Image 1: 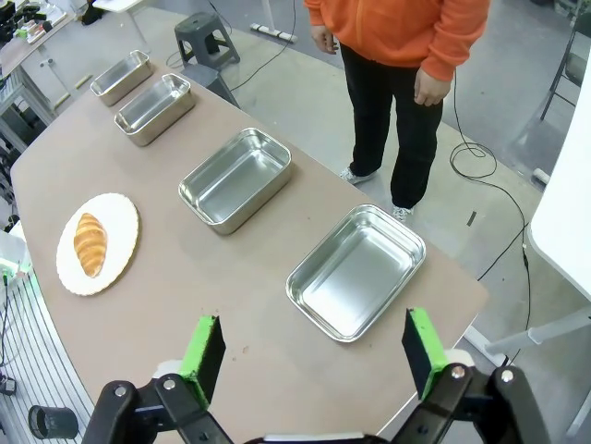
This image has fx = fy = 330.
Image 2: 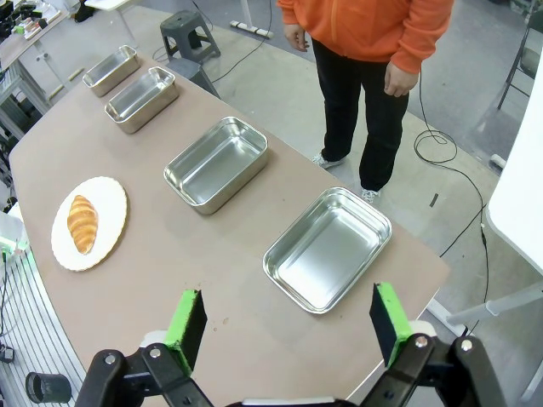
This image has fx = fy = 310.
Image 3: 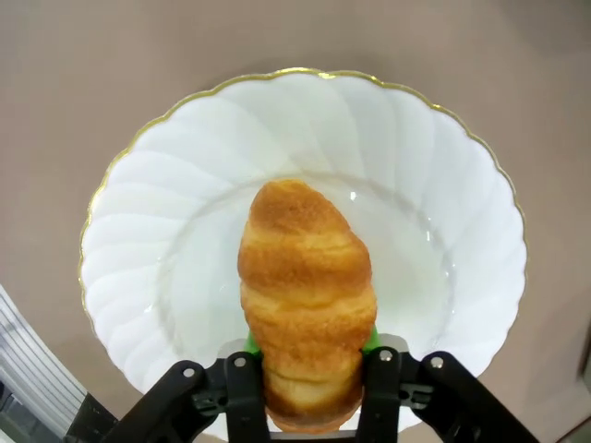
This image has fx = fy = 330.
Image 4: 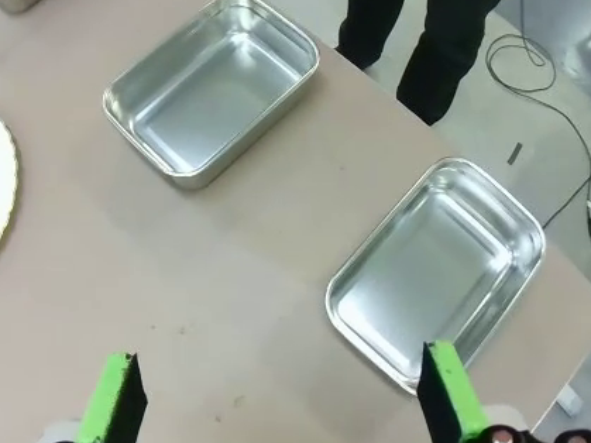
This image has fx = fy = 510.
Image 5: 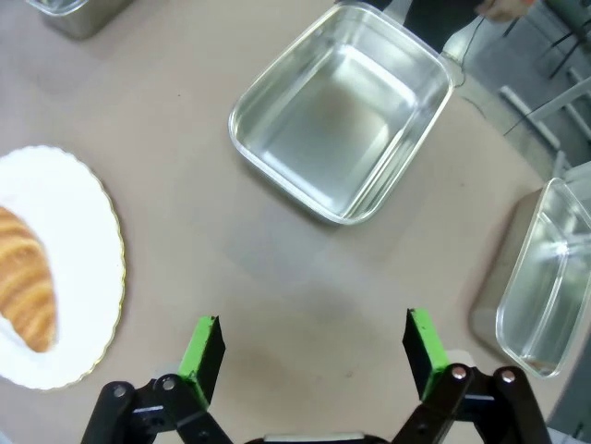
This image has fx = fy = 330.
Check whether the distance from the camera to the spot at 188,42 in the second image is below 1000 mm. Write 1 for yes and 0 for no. 0
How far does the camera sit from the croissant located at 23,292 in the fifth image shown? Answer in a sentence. From where the picture was taken, the croissant located at 23,292 in the fifth image shown is about 202 mm away.
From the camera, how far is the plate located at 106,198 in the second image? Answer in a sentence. From where the picture was taken, the plate located at 106,198 in the second image is about 606 mm away.
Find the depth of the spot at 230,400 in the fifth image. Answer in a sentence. From the look of it, the spot at 230,400 in the fifth image is 250 mm from the camera.
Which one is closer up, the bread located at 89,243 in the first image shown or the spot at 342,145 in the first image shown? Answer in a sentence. For the bread located at 89,243 in the first image shown versus the spot at 342,145 in the first image shown, closer to the camera is the bread located at 89,243 in the first image shown.
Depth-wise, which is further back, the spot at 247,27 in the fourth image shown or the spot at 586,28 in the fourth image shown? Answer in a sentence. Comparing how far the spot at 247,27 in the fourth image shown and the spot at 586,28 in the fourth image shown are from the camera, the farther is the spot at 586,28 in the fourth image shown.
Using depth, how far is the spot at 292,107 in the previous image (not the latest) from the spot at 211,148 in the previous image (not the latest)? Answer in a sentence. Between the spot at 292,107 in the previous image (not the latest) and the spot at 211,148 in the previous image (not the latest), the distance is 88 mm.
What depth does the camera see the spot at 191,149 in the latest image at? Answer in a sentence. In camera coordinates, the spot at 191,149 in the latest image has a depth of 273 mm.
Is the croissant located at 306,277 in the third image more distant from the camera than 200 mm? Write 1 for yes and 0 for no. 0
